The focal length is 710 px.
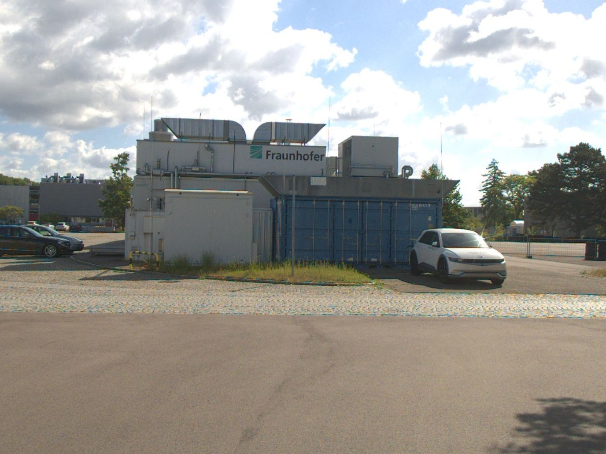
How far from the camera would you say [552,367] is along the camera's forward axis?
8279 mm

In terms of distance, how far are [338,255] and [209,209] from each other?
16.6 feet

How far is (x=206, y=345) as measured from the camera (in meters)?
9.12

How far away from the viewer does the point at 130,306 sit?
45.3 feet

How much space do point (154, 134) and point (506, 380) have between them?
30156 mm

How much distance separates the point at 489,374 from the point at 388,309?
644cm

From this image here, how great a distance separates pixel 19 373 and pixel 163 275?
16.4 m

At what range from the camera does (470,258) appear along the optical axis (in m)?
21.3

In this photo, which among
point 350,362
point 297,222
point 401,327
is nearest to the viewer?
point 350,362

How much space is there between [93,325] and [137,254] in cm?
1846

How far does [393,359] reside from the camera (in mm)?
8379

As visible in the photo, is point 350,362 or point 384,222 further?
point 384,222

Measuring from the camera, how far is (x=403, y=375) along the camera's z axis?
24.4 feet

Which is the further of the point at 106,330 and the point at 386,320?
the point at 386,320

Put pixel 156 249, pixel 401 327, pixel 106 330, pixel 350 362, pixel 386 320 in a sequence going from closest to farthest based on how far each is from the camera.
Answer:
pixel 350 362, pixel 106 330, pixel 401 327, pixel 386 320, pixel 156 249

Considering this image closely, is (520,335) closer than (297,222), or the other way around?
(520,335)

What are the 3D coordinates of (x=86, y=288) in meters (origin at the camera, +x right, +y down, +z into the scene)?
(-5.62, 1.52, 18.38)

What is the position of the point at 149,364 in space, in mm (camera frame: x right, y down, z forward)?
(-1668, 1419, 7694)

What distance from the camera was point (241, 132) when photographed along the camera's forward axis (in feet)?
106

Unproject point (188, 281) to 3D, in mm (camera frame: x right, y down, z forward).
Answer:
(-3447, 1571, 21367)

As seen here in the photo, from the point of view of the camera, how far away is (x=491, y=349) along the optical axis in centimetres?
941

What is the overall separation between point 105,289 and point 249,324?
8.30 m

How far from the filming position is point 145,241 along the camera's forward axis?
94.9ft
